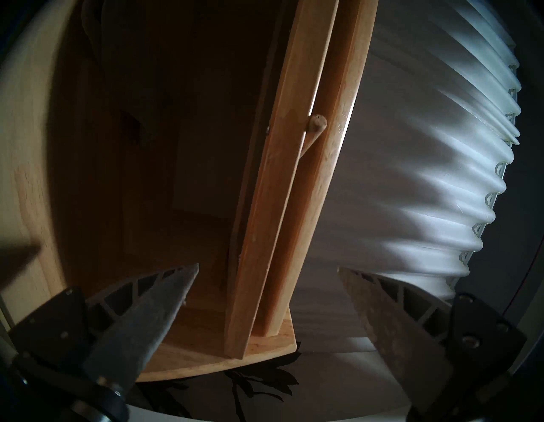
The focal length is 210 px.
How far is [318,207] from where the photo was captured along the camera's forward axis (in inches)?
6.03

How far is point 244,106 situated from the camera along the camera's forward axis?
1.214 ft

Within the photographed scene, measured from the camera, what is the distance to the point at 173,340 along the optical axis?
0.549 feet

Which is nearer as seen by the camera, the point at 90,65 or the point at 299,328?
the point at 90,65

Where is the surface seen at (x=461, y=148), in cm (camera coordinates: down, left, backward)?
(-36.6, -115.0, -104.1)

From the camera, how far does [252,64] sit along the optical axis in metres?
0.346

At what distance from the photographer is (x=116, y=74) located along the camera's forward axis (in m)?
0.149

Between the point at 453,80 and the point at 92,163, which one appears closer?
the point at 92,163

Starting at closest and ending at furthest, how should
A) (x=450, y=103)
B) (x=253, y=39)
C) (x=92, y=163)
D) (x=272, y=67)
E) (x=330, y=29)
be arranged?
(x=330, y=29)
(x=92, y=163)
(x=272, y=67)
(x=253, y=39)
(x=450, y=103)

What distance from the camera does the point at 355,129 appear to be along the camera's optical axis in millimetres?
947

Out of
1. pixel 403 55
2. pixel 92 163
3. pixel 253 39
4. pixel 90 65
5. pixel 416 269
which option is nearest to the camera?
pixel 90 65

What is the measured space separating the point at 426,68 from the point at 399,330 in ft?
4.301

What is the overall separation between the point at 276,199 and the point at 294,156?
26 millimetres

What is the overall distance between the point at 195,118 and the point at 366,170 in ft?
3.010

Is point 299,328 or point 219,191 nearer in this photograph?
point 219,191

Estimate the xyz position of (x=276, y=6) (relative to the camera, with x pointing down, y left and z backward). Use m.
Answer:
(-0.294, -0.010, -0.251)

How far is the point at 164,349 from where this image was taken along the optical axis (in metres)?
0.156

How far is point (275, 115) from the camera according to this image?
4.13 inches

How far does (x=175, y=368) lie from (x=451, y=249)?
1852 millimetres

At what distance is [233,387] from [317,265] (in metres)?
0.843

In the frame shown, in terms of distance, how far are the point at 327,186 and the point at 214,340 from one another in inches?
6.58

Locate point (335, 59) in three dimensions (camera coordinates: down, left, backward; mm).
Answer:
(-99, -44, -125)

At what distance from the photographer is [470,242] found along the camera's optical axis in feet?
4.156
